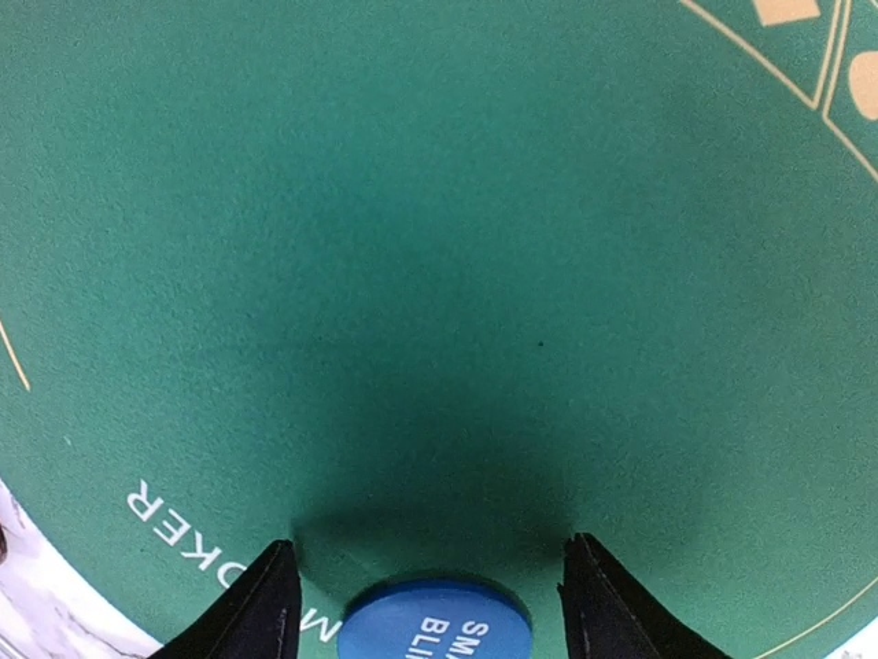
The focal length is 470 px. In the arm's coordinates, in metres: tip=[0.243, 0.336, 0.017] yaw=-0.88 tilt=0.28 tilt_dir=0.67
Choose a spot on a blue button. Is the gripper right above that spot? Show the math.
Blue button: pixel (419, 618)
Spot straight below the gripper: (433, 558)
Gap right in the picture ≈ -0.003 m
Gap up in the picture ≈ -0.017 m
Picture right, in the arm's axes = (cos(yaw), sin(yaw)) = (cos(-0.88), sin(-0.88)) = (0.637, -0.771)
Picture up, in the arm's axes = (-sin(yaw), cos(yaw)) = (0.771, 0.637)
Move = gap right × picture right + gap up × picture up = -0.003 × (0.637, -0.771) + (-0.017) × (0.771, 0.637) = (-0.015, -0.009) m
New position = tip + move = (0.243, 0.336) + (-0.015, -0.009) = (0.228, 0.327) m
Length of the move = √((-0.015)² + (-0.009)²) = 0.017 m
Lined up (within 0.02 m)? 0.017 < 0.02, so yes
